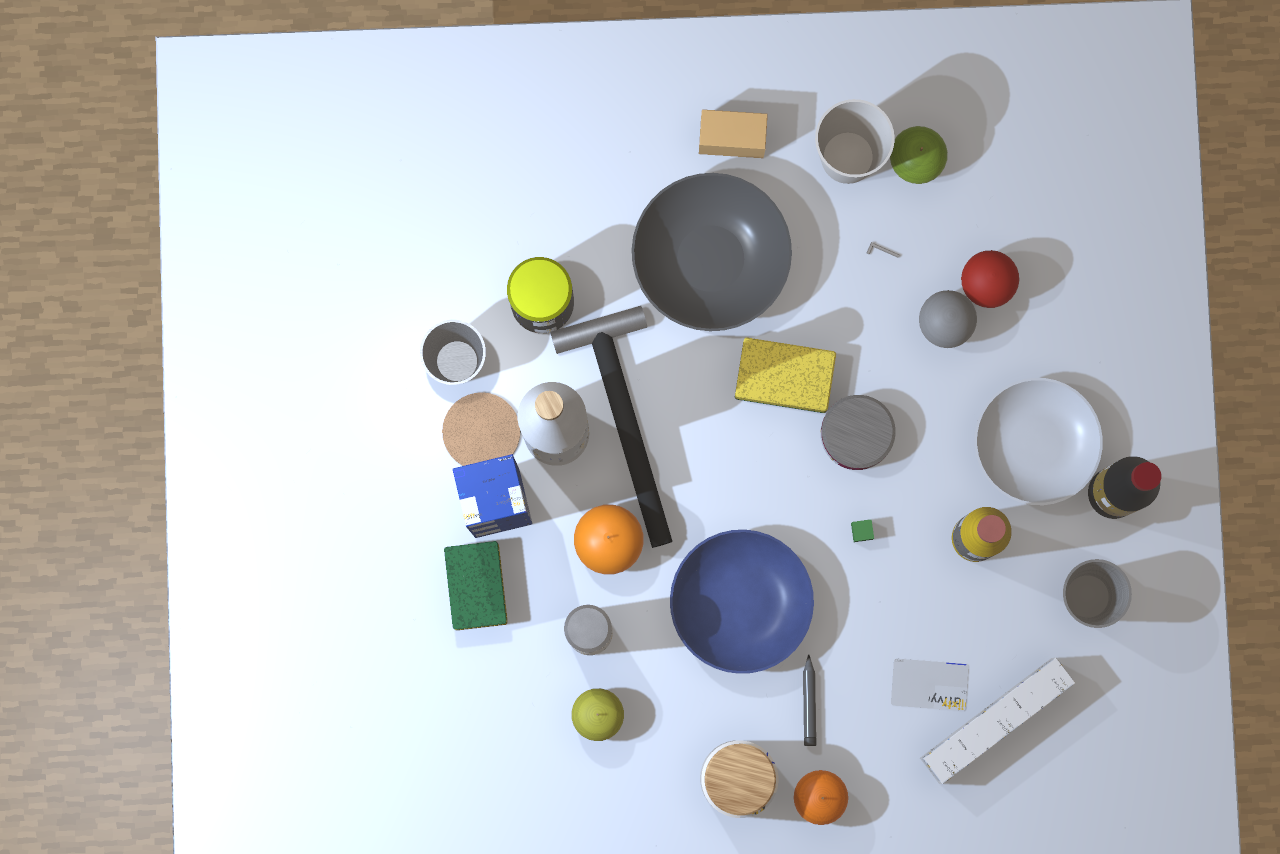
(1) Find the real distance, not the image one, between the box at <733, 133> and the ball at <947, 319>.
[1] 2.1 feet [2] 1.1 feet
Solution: 2
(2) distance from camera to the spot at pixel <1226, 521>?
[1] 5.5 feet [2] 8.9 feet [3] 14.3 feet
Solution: 3
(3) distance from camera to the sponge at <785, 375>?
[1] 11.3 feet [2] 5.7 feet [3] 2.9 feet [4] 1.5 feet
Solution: 1
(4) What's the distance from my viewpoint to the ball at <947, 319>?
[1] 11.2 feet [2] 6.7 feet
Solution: 1
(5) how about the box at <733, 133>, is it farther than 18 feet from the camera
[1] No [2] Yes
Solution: 1
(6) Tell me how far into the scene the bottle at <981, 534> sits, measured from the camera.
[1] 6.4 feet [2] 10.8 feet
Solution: 2
